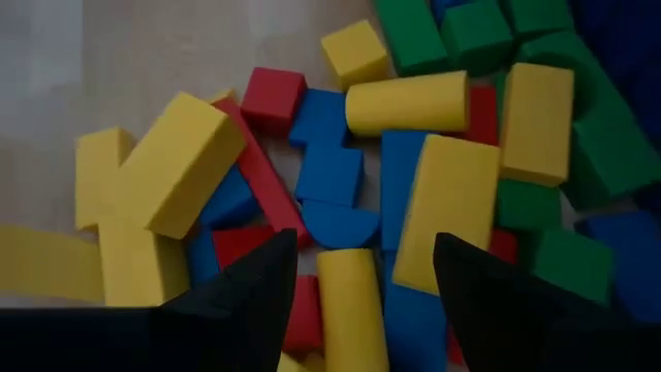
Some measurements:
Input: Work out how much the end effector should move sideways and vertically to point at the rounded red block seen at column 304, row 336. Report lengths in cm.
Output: 2.3 to the left; 5.6 down
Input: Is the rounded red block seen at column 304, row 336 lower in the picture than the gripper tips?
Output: yes
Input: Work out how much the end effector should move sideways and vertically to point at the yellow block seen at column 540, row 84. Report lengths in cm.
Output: 9.4 to the right; 4.5 up
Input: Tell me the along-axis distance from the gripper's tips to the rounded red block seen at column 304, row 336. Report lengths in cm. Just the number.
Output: 1.8
